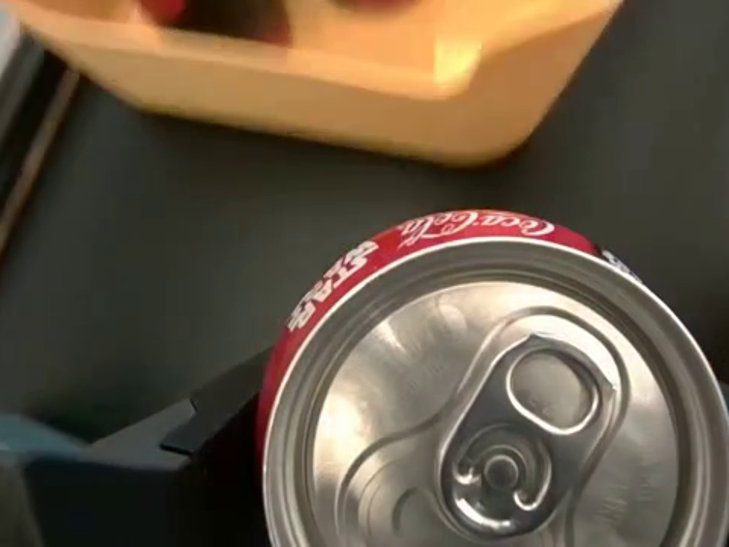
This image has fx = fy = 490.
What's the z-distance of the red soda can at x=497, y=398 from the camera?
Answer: 6.4 centimeters or so.
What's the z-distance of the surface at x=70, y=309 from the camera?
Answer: 26.2 centimeters or so.
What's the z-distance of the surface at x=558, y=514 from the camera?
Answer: 6.3 centimeters or so.
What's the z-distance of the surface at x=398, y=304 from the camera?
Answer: 6.8 centimeters or so.
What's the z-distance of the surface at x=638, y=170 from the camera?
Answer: 24.6 centimeters or so.
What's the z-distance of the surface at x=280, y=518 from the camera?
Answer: 6.5 centimeters or so.
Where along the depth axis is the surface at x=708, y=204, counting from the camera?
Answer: That's 23.6 centimeters.
